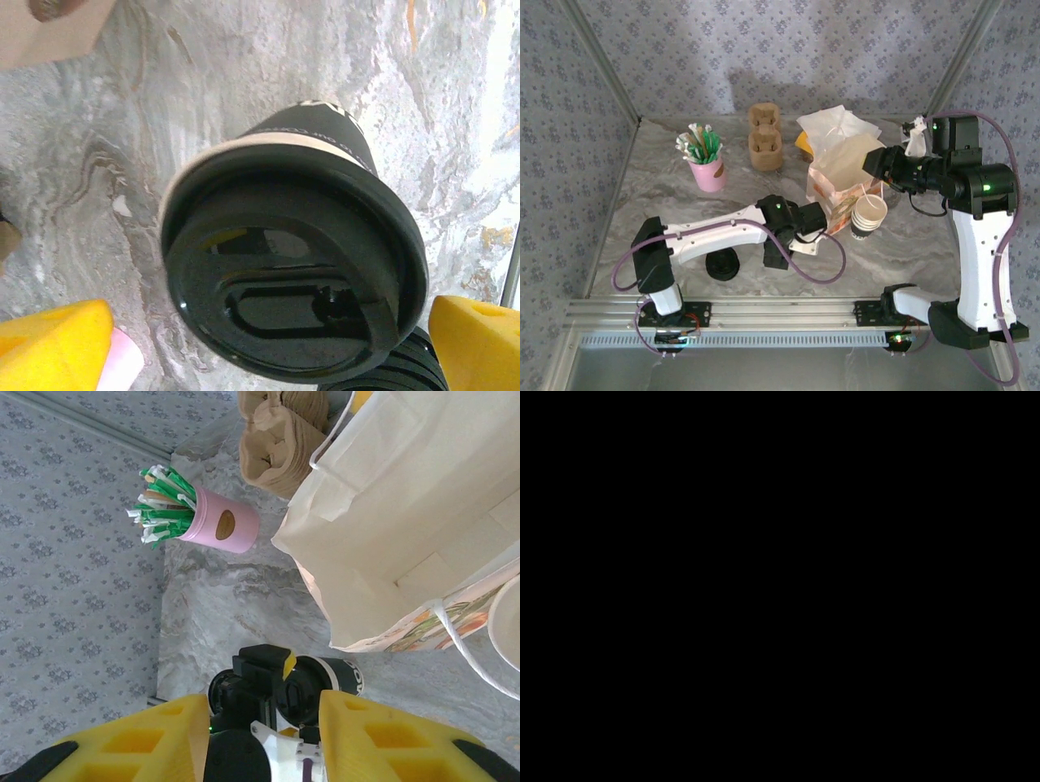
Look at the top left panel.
range to the takeout coffee at pixel (293,269) from gripper tips (inches): 0.7
